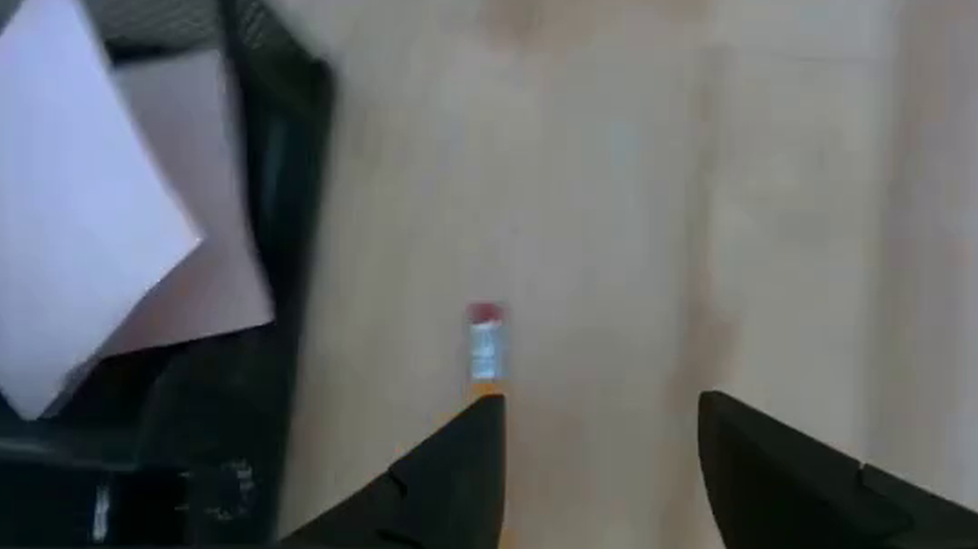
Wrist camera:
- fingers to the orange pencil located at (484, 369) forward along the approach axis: 40 millimetres
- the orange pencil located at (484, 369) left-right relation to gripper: left
